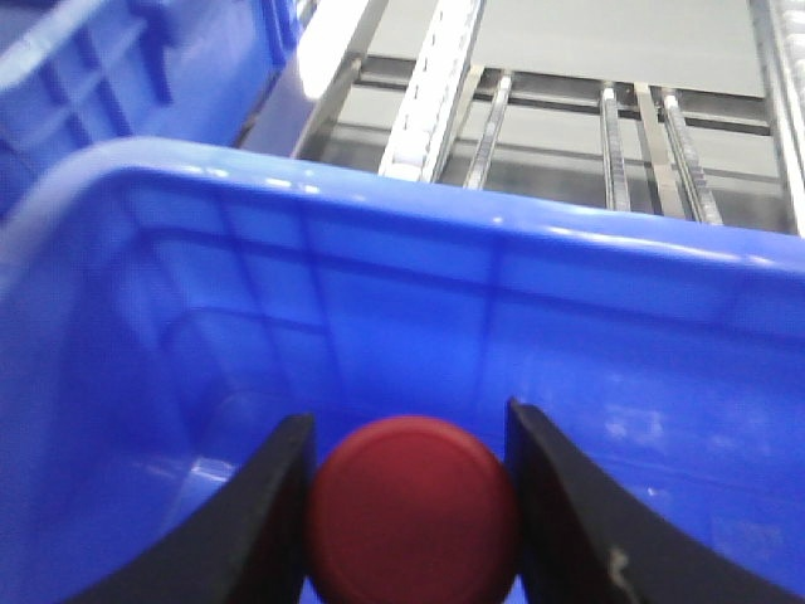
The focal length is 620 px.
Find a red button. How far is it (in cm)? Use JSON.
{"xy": [415, 516], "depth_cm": 9.8}
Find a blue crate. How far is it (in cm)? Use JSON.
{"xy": [199, 292], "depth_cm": 25.6}
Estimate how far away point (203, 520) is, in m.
0.08
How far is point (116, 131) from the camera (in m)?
0.31
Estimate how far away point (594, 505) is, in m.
0.08
